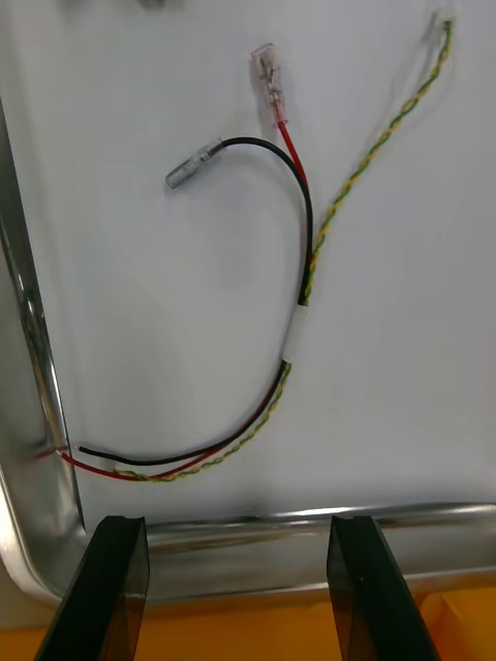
**Give me the difference in range between the spot at x=185, y=557 and the spot at x=126, y=39, the first being farther. Answer in centimetres. Leave out the unit.**
5.8

**What's the distance from my viewpoint to the metal tray near x=32, y=391? Answer in centimetres. Leave out the unit.**
15.3

**Let me know the depth of the spot at x=28, y=139. Answer in centimetres. Leave out the unit.**
13.1

**depth from camera for the spot at x=36, y=396
Answer in centimetres. Leave out the unit.**
15.6

**Say the depth of the spot at x=257, y=338. Answer in centimetres. Leave out the unit.**
15.9

**What's the depth to the spot at x=30, y=491? Answer in centimetres. Leave out the unit.**
15.4

**how far is the spot at x=185, y=557 from the metal tray near x=32, y=391 in real life
Answer in centimetres. Leave out the unit.**
9.9

